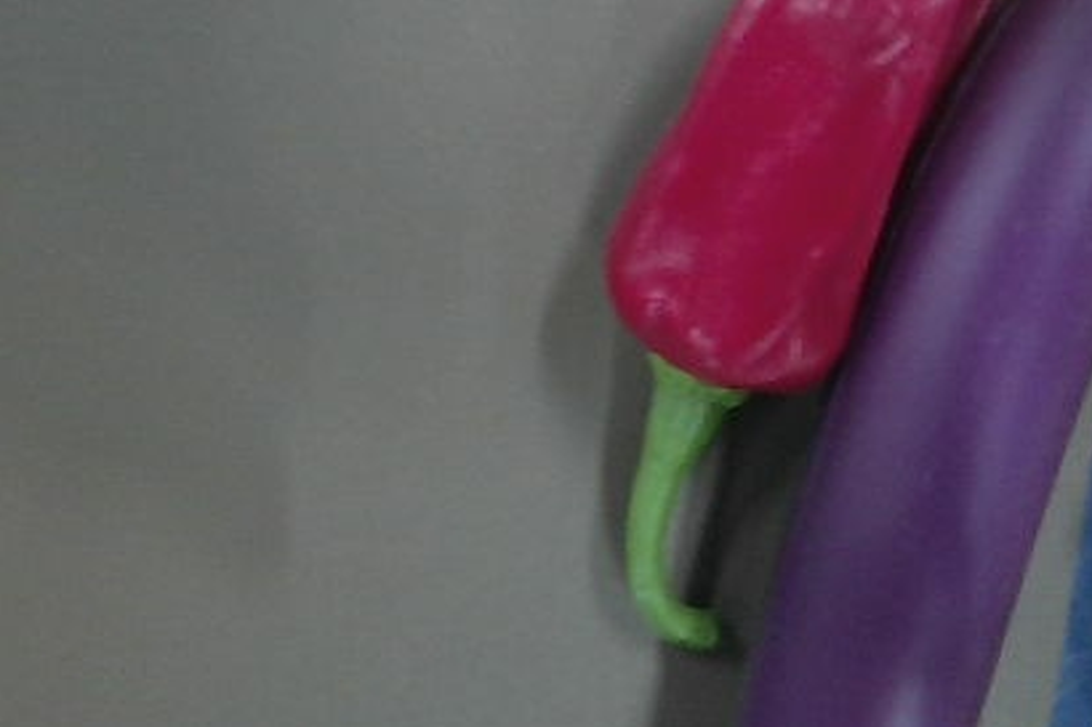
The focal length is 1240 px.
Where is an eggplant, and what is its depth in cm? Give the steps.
Pixel: (1050, 169)
Endpoints: (860, 325), (1080, 405)
Apparent size = √((1080 - 860)² + (405 - 325)²) = 234 px
Physical size ≈ 3.3 cm
Distance from the camera = focal length · physical size / apparent size = 1240 · 3.3 / 234 = 17.5 cm
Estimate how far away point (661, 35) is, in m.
0.212
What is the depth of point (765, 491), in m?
0.212
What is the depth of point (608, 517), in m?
0.209
